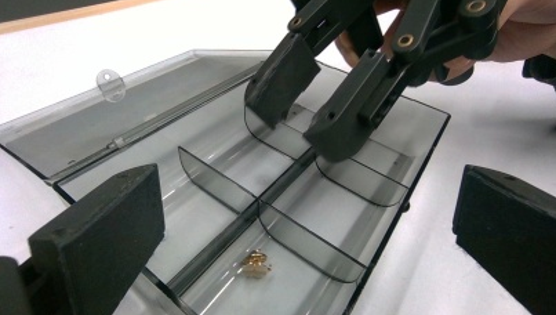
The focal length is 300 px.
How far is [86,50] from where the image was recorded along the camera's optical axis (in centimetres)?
30.6

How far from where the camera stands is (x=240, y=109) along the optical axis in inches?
8.44

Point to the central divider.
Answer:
[265, 196]

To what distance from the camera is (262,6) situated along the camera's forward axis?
44.7 cm

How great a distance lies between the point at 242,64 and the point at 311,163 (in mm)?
156

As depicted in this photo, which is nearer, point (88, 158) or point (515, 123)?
point (88, 158)

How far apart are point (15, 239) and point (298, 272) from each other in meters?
0.147

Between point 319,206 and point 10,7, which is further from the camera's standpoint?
point 10,7

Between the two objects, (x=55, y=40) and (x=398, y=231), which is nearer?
(x=398, y=231)

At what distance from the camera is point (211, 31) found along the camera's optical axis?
1.202ft

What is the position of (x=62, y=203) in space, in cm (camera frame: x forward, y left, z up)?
(17.3, 12.4, -2.7)

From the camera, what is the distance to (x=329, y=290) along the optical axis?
0.149 metres

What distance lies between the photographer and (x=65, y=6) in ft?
4.595

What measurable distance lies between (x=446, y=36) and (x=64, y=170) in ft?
0.522

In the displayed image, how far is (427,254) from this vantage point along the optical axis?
6.60 inches

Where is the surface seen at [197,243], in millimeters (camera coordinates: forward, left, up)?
(161, 43, -46)

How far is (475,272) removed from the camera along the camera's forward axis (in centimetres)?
16.2

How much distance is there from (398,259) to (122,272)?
14.2cm
